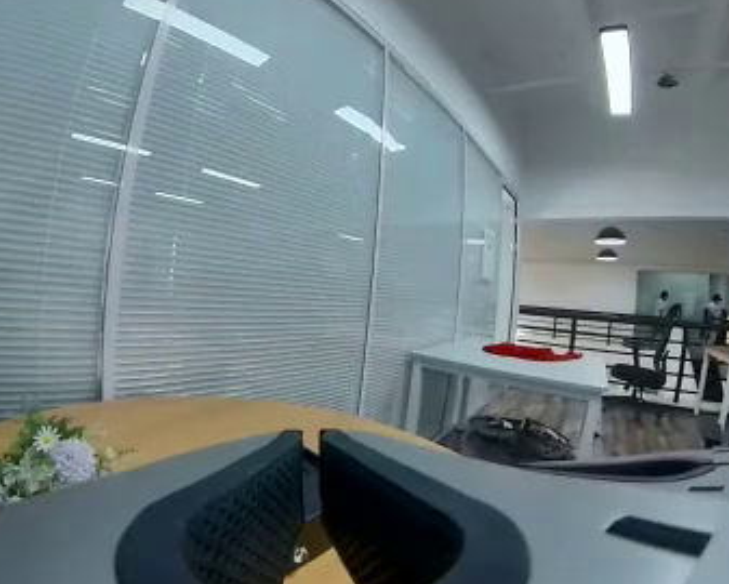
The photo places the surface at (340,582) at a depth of 0.3 m.
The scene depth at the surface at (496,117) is 3.2 m.
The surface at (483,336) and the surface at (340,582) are 2.9 m apart.
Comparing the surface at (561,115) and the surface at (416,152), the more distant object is the surface at (561,115).
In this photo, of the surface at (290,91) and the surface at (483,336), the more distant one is the surface at (483,336).
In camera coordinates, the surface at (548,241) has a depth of 4.6 m.
